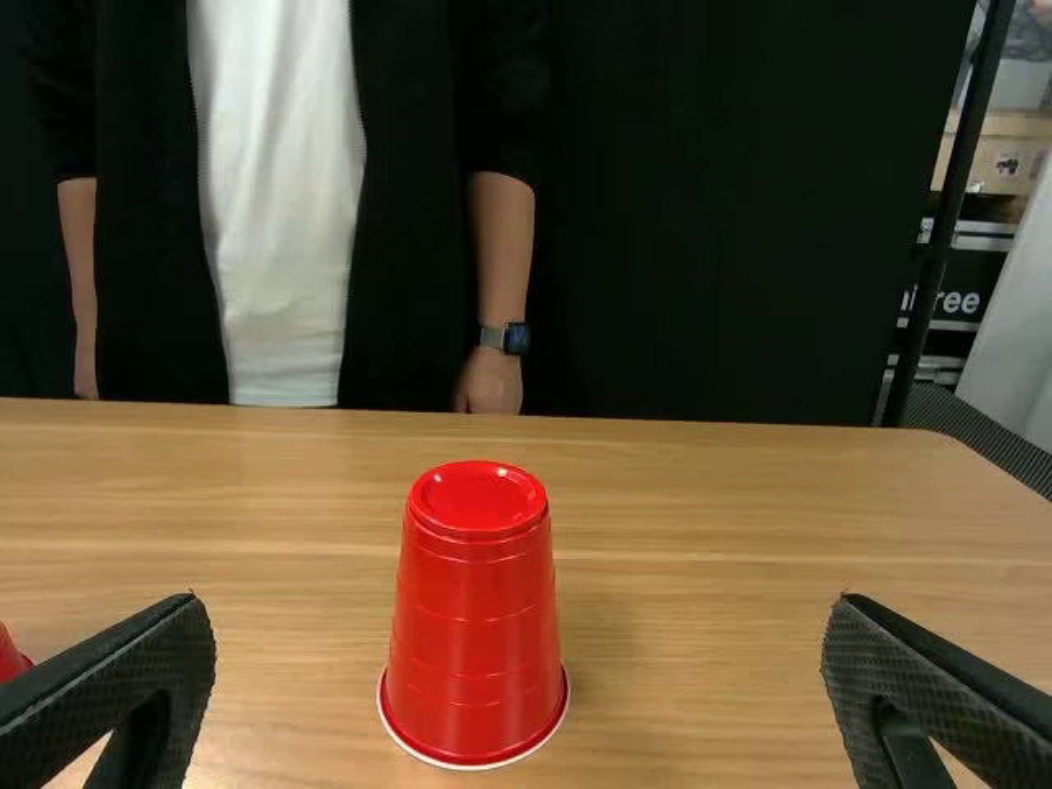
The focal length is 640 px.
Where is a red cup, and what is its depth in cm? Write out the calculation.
Pixel: (472, 694)
Edges: (395, 614), (556, 614)
Size in the image = 556 - 395 = 161 px
Physical size ~ 7.1 cm
Distance = focal length * physical size / size in the image = 640 * 7.1 / 161 = 28.2 cm
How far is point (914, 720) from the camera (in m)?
0.07
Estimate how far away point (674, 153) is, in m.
0.82
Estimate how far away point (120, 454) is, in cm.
53.7
